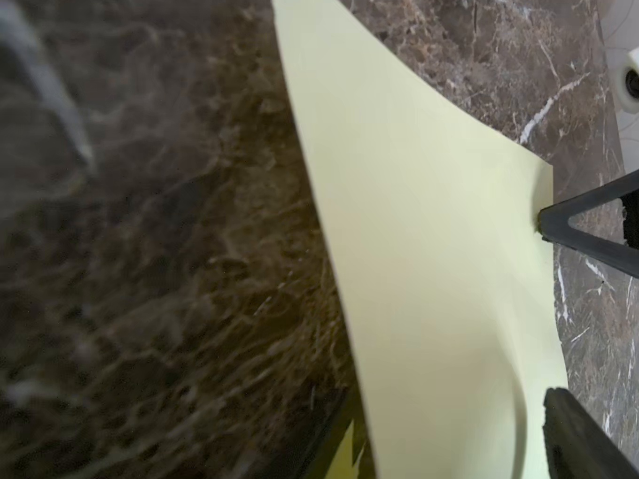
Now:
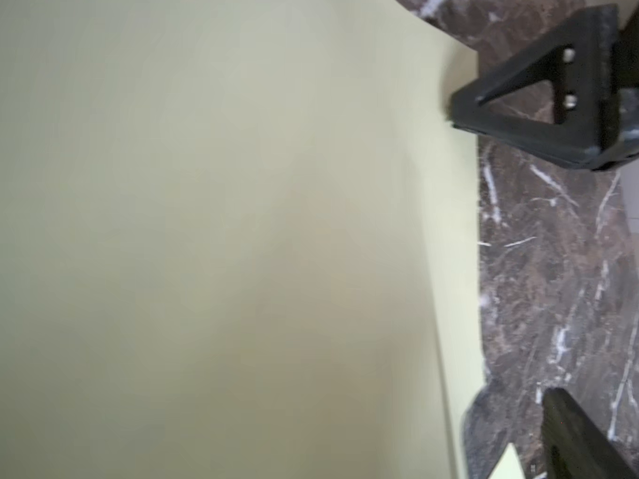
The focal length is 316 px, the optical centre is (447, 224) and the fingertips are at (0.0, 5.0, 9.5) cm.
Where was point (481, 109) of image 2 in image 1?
[574, 228]
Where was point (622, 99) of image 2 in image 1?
out of view
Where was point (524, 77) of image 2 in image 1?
[610, 202]
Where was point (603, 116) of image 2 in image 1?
out of view
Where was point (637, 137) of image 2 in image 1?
out of view
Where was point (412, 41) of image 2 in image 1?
[515, 166]
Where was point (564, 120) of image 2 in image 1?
out of view
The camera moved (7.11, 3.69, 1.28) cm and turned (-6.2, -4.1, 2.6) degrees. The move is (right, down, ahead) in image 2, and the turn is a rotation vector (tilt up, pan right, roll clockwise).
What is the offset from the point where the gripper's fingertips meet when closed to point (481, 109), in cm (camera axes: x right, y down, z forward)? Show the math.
Same point in image 1: (574, 228)
Lens distortion: small
Corrected for the turn = (574, 228) rotated by (6.2, 4.1, -2.6) degrees = (601, 187)
Parallax in x = 601 − 481 = 120 px
Pixels from centre = 601 − 447 = 154 px
Depth = (focal length × move right − pixels from centre × move ahead) ÷ parallax = (316 × 7.11 − 154 × 1.28) ÷ 120 = (2246.76 − 197.12) ÷ 120 = 2049.64 ÷ 120 = 17.1 cm
Right of the camera ≈ 1.9 cm
Down from the camera ≈ -5.8 cm
Offset = (right, down, depth) − fingertips = (1.9, -5.8, 17.1) − (0.0, 5.0, 9.5) = (1.9, -10.8, 7.6) cm
Is that point where the fingertips would close? no
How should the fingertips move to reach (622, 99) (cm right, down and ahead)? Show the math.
Same point in image 1: out of view, so can't triangulate
Depth ≈ 12.5 cm
Right of the camera ≈ 6.9 cm
Down from the camera ≈ -4.6 cm
Offset = (right, down, depth) − fingertips = (6.9, -4.6, 12.5) − (0.0, 5.0, 9.5) = (6.9, -9.6, 3.0) cm
Is that point where the fingertips would close? no
